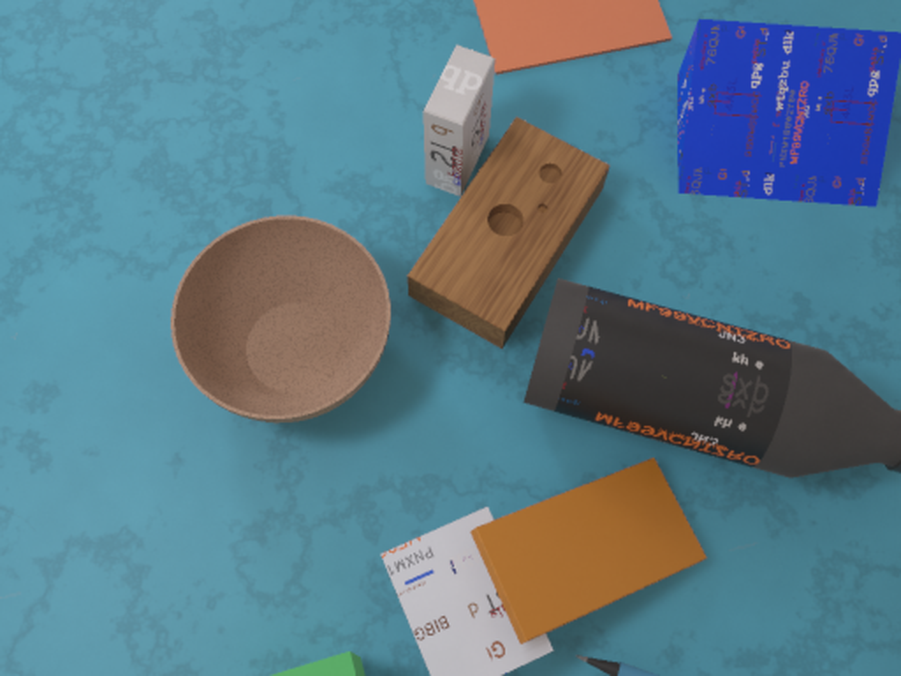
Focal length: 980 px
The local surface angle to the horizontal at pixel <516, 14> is 0 degrees.
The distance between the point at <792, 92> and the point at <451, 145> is 7.3 inches.
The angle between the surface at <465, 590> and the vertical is 90 degrees.
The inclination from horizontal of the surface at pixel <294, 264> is 54 degrees.
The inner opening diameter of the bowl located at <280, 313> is 3.9 inches.
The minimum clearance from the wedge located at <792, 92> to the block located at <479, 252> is 1.6 inches.
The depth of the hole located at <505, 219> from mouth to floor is 0.4 inches.
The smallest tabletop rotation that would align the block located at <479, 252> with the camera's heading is 30 degrees.
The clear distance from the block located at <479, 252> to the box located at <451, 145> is 0.3 inches.
